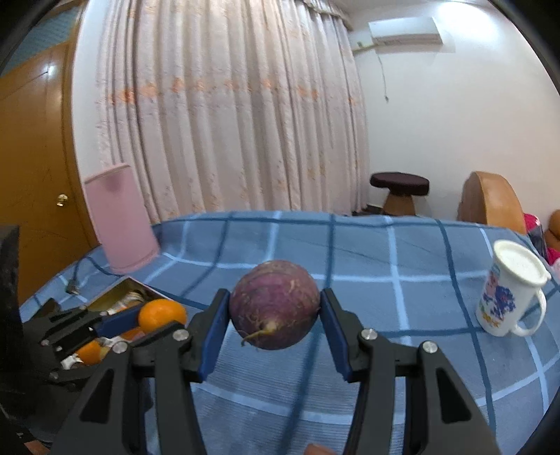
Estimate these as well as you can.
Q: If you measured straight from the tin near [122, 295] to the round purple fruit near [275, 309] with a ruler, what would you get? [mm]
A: That's roughly 319 mm.
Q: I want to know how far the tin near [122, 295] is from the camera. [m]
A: Roughly 0.282 m from the viewpoint.
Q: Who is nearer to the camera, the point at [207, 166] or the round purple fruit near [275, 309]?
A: Going with the round purple fruit near [275, 309].
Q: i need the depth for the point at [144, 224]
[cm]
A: It's 42.0 cm away.
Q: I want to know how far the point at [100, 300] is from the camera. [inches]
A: Estimated at 9.7 in.
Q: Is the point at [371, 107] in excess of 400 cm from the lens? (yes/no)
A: No
